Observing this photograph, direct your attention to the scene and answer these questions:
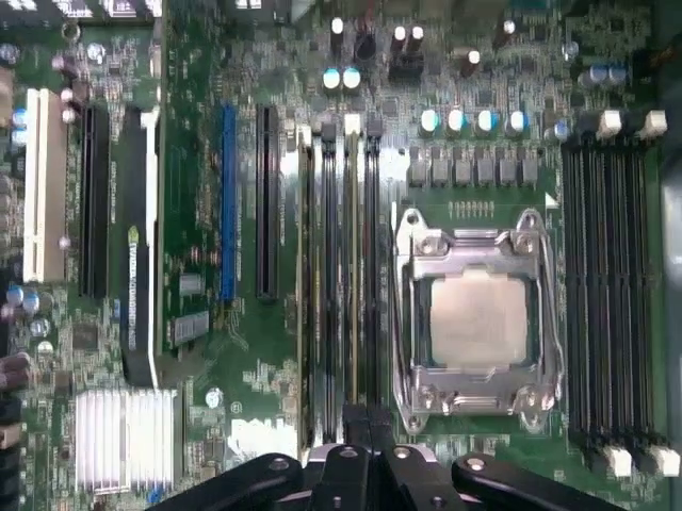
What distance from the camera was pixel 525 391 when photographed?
0.625 feet

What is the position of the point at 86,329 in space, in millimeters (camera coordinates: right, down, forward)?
(-119, 32, 197)

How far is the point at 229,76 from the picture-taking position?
202 millimetres

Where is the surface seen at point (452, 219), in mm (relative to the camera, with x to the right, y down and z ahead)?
(53, -20, 198)

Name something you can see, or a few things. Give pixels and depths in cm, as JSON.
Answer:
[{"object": "processor socket", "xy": [477, 315], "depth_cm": 19.0}]

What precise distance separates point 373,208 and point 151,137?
0.101m

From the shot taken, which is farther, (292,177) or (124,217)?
(292,177)

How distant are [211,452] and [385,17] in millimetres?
220

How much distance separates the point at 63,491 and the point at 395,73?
0.250m

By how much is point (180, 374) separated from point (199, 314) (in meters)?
0.023

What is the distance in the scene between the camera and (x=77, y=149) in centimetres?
20.0

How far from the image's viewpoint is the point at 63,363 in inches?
7.75

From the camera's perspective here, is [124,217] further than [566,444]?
No

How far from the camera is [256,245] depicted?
0.196m

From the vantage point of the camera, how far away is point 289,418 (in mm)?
195

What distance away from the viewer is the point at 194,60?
15.3 cm

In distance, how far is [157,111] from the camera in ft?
0.440
